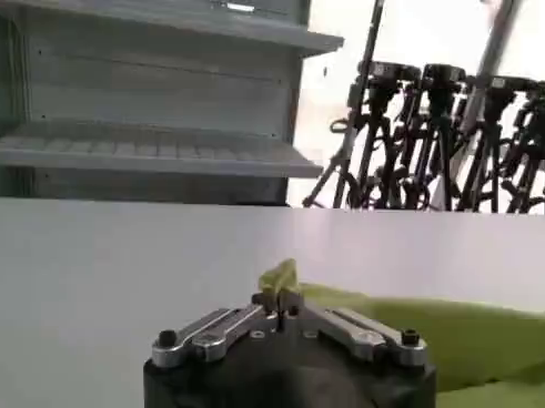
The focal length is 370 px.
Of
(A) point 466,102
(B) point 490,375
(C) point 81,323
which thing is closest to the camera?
(B) point 490,375

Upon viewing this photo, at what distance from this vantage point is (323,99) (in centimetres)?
143.4

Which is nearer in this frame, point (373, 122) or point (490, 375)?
point (490, 375)

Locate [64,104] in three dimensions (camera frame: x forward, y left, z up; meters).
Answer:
(1.161, 0.678, 0.324)

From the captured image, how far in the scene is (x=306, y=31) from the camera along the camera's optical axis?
96.7 cm

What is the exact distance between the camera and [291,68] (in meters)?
1.34

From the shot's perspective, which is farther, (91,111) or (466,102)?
(466,102)

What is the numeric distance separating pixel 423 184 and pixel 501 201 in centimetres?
42.2

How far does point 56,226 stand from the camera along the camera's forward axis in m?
0.42

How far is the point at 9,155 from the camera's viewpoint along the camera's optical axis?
856mm

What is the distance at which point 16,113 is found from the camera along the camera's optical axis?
1.10 metres

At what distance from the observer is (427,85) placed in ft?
4.19

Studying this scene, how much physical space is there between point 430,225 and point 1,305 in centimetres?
57.9

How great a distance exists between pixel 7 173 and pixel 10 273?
959 millimetres

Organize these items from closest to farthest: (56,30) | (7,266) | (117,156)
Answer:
(7,266), (117,156), (56,30)

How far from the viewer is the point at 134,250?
1.299 feet

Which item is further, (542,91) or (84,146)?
(542,91)

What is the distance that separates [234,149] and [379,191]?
0.52 meters

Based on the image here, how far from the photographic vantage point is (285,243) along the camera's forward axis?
0.47 meters

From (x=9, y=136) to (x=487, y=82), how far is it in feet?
5.43

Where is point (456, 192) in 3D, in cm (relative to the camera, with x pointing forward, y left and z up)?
(160.9, -78.9, 4.9)

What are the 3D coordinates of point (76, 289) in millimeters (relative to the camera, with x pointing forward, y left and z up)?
(318, 176, -77)

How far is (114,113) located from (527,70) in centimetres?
201.0
